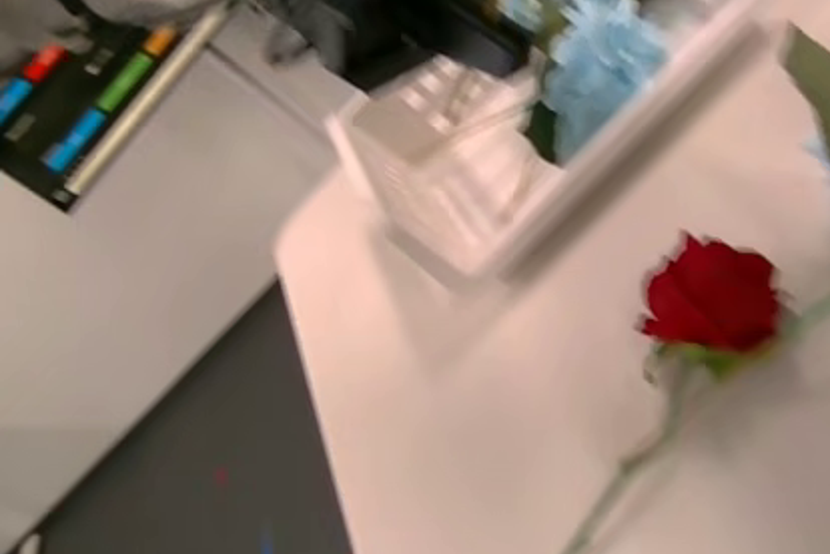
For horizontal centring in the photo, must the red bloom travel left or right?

left

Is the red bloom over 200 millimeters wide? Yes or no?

no

